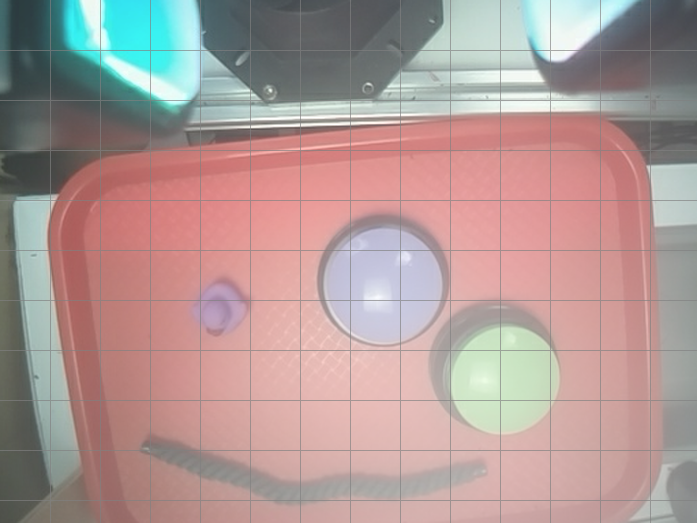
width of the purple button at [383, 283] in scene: 8.3 centimetres
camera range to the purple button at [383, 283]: 28.3 centimetres
